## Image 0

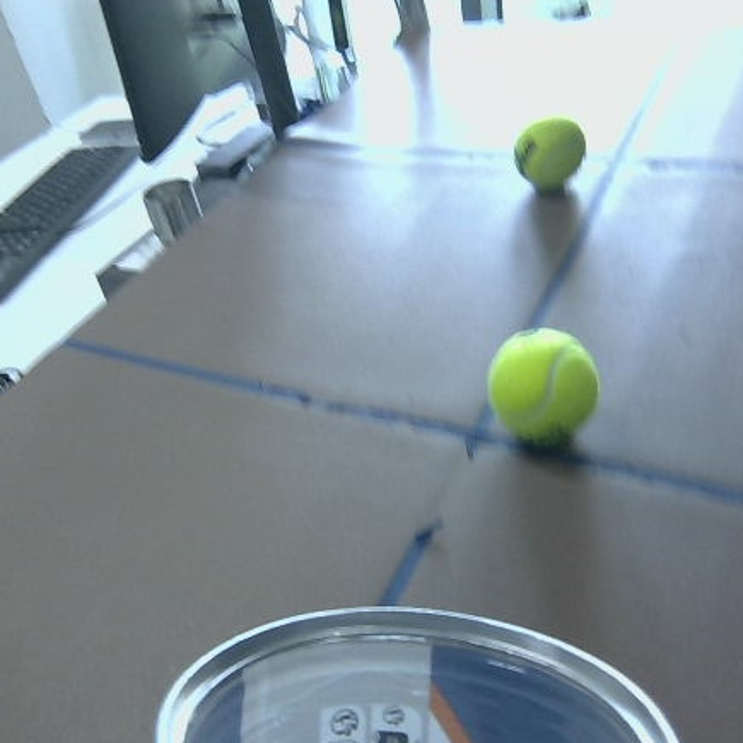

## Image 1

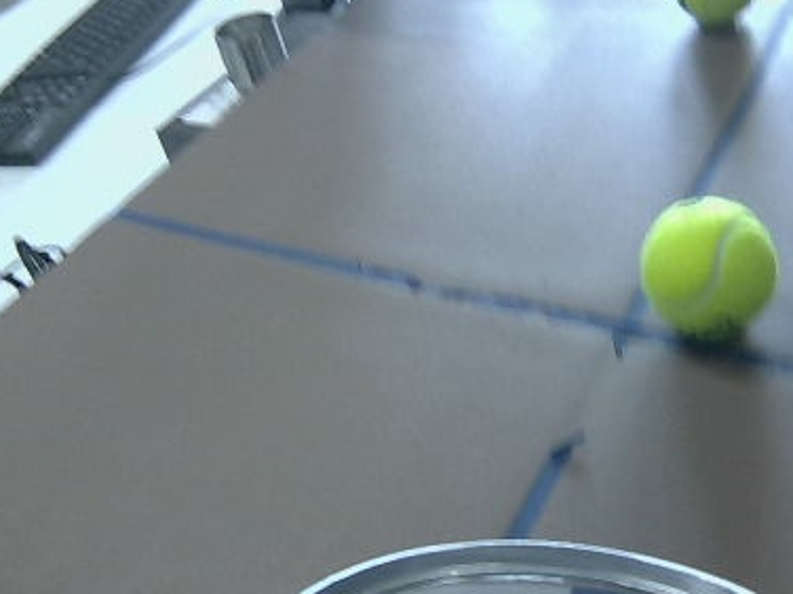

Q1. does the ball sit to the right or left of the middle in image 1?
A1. Right.

